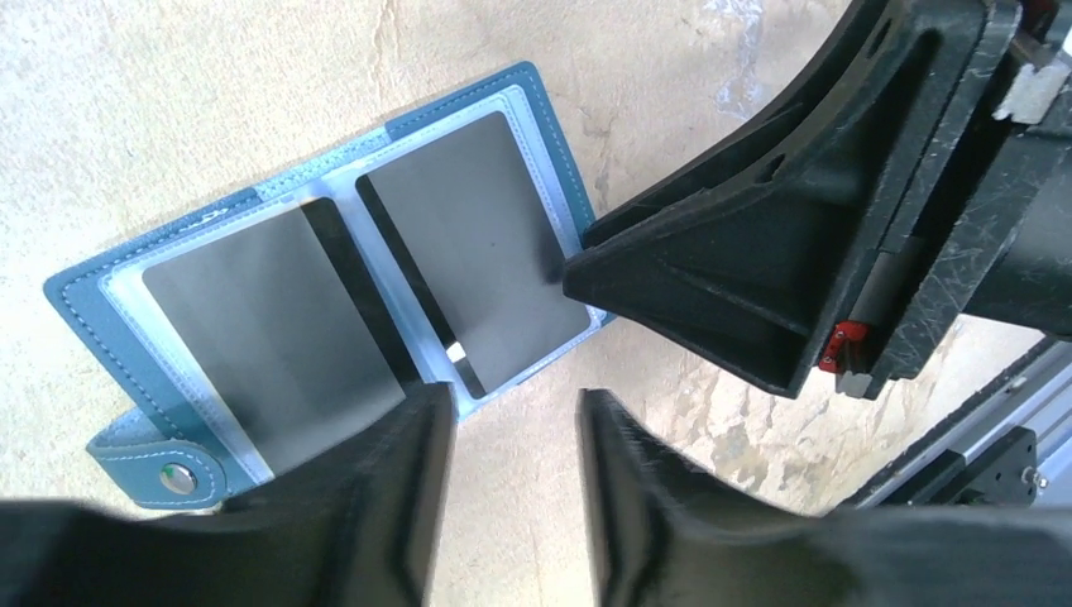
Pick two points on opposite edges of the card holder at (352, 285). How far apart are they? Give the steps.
Physical span ≈ 15.9 cm
Edge pixels: (133, 399), (587, 198)
Span in pixels = √((587 − 133)² + (399 − 198)²) = 497 px
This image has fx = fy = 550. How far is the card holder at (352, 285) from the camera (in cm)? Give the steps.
Distance = focal length × physical span / span in pixels = 550 × 15.9 / 497 = 17.6 cm
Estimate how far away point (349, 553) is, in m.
0.075
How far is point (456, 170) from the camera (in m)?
0.180
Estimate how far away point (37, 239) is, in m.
0.142
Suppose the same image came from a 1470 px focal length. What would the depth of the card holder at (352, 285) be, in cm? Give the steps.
Distance = focal length × physical span / span in pixels = 1470 × 15.9 / 497 = 47.0 cm
